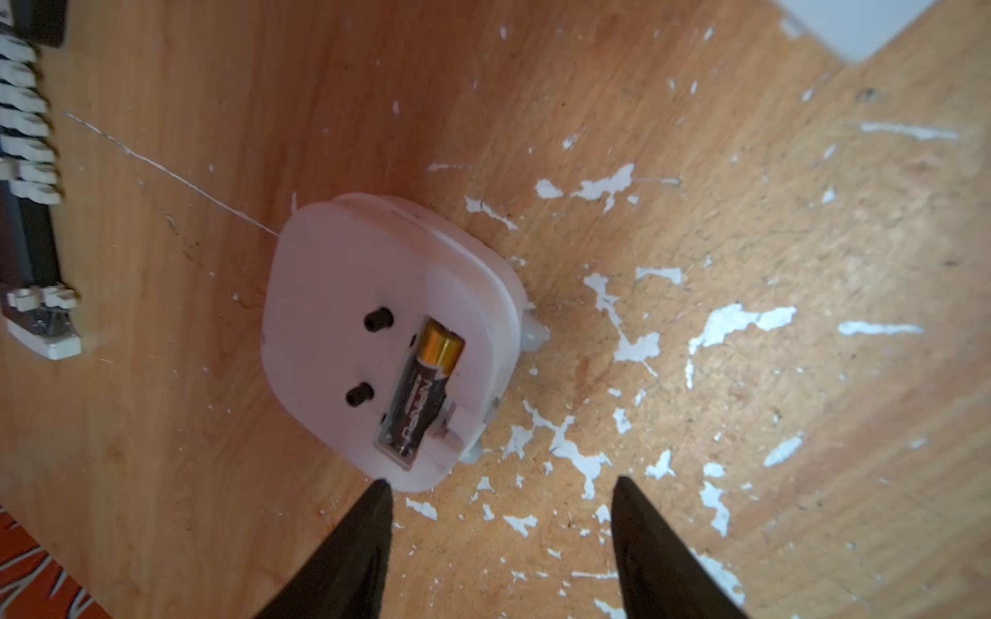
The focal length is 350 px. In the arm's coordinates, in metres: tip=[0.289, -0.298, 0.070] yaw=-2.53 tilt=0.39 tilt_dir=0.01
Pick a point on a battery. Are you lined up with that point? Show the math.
Battery: pixel (414, 409)
Spot straight below the gripper: (541, 401)
Offset right in the picture ≈ -0.036 m
Offset up in the picture ≈ 0.009 m, ignoring height (the point only appears below the landing spot because of the viewpoint)
Picture right, in the arm's axes = (cos(yaw), sin(yaw)) = (cos(-2.53), sin(-2.53)) = (-0.819, -0.574)
Picture up, in the arm's axes = (-sin(yaw), cos(yaw)) = (0.574, -0.819)
Move = offset right · picture right + offset up · picture up = -0.036 · (-0.819, -0.574) + 0.009 · (0.574, -0.819) = (0.035, 0.013) m
Target = tip + move = (0.289, -0.298) + (0.035, 0.013) = (0.324, -0.285) m
Length of the move = √(0.035² + 0.013²) = 0.037 m
Lined up (within 0.02 m)? 0.037 ≥ 0.02, so no
